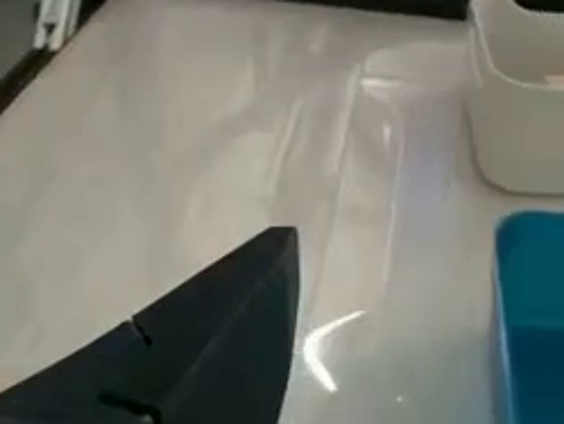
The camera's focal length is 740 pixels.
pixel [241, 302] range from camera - 8.1cm.
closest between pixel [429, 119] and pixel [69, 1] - Pixel [429, 119].
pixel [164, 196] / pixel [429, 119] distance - 18.2cm.
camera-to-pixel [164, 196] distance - 44.2cm.
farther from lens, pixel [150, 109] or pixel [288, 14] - Pixel [288, 14].
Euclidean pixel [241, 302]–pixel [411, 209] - 35.3cm.
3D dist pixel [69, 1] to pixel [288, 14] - 16.9cm.
